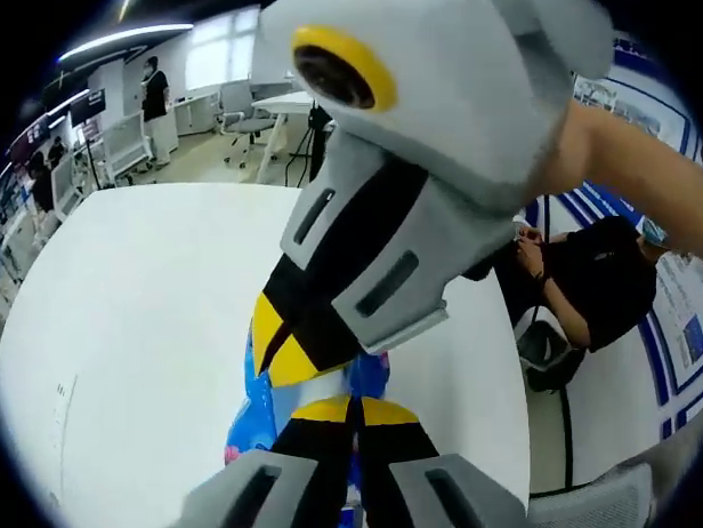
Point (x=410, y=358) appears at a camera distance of 23.0 cm.
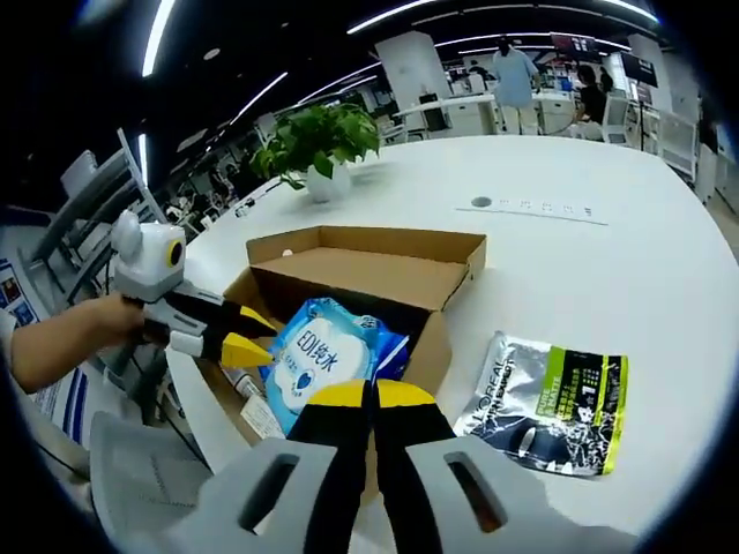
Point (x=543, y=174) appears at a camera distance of 42.0 cm.
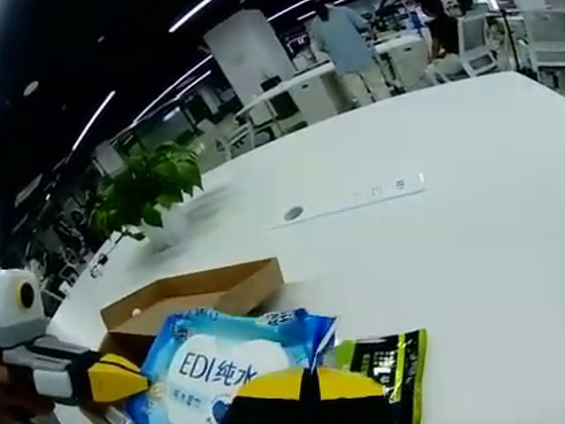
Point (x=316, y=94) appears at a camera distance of 296.5 cm.
